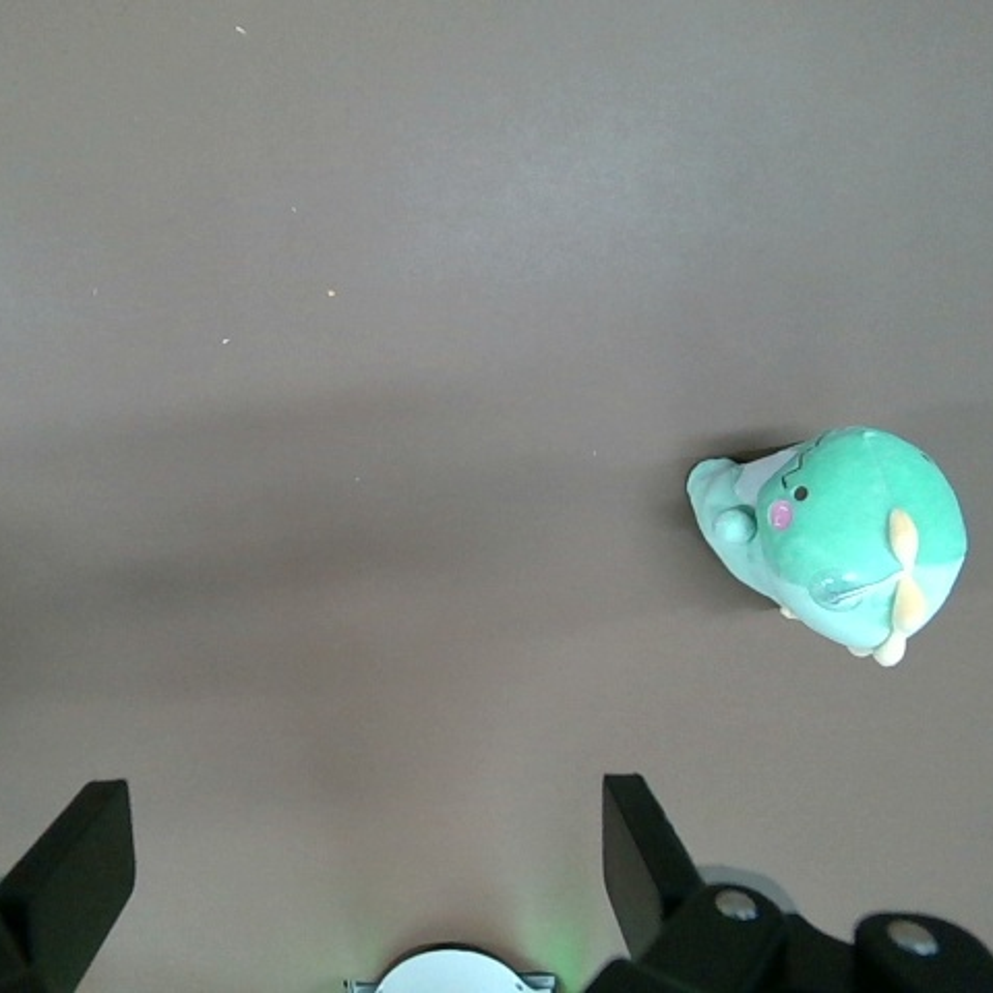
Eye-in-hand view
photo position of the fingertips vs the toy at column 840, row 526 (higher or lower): lower
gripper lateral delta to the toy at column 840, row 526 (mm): right 232
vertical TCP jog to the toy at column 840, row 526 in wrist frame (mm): up 17
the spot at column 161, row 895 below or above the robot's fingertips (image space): below
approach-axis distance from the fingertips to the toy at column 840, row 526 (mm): 252
